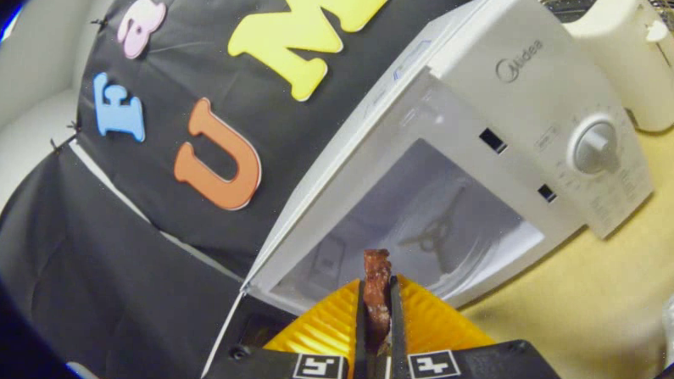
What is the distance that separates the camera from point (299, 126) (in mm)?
609

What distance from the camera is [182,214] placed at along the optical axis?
778 mm

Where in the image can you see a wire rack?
(665, 2)

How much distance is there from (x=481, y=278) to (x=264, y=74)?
610 mm

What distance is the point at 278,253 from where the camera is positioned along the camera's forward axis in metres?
0.23

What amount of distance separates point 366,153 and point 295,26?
0.52 metres

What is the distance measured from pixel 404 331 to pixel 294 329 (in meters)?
0.04

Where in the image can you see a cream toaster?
(626, 48)

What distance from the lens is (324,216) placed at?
0.20 m

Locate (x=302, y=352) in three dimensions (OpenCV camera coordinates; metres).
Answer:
(-0.014, 0.068, 0.081)

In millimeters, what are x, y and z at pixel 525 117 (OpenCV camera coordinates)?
(107, -46, 122)

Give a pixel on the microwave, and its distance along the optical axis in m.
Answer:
(499, 108), 0.124 m

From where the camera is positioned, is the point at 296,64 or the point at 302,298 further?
the point at 296,64

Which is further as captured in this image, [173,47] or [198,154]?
[198,154]

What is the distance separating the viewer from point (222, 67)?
0.54m

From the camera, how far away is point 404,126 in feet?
0.50

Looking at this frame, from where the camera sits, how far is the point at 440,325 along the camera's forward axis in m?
0.09

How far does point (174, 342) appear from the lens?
24.56 inches

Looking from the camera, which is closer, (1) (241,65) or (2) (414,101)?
(2) (414,101)

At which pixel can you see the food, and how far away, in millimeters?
(376, 267), 141 millimeters

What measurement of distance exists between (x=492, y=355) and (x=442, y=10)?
0.70m
